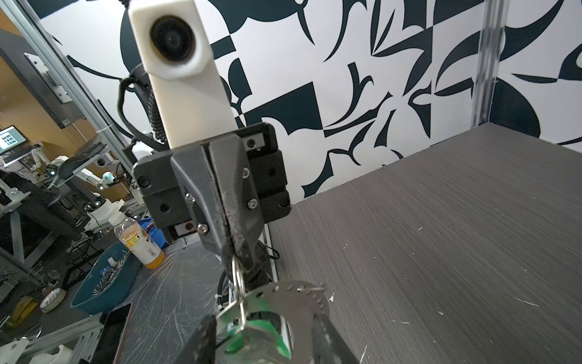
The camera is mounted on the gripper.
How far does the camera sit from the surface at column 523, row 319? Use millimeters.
around 372 millimeters
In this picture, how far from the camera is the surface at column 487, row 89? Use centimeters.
around 76 centimeters
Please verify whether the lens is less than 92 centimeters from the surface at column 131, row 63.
yes
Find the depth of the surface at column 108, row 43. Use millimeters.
around 505 millimeters
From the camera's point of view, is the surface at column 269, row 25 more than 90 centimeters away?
no
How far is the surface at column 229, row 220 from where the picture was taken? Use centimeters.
around 10 centimeters
